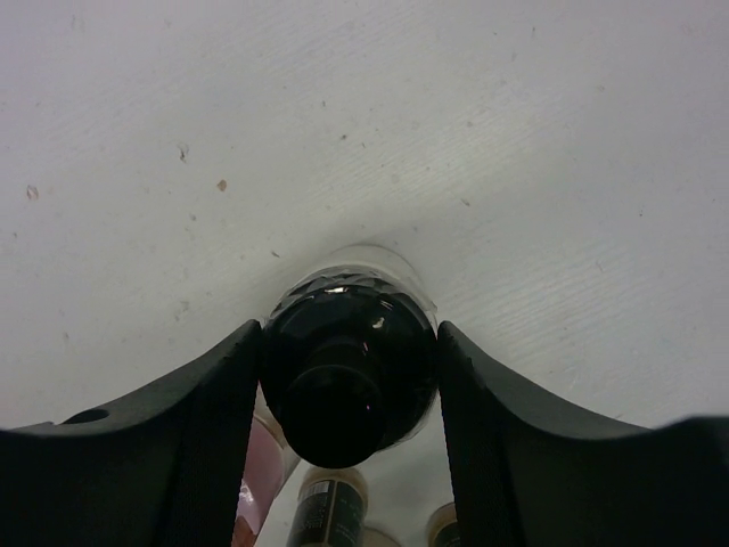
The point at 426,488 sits 259 millimetres from the camera.
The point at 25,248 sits 248 millimetres from the camera.
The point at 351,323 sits 130 millimetres from the camera.
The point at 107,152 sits 239 millimetres from the camera.
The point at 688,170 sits 227 millimetres from the camera.
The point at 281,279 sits 245 millimetres from the camera.
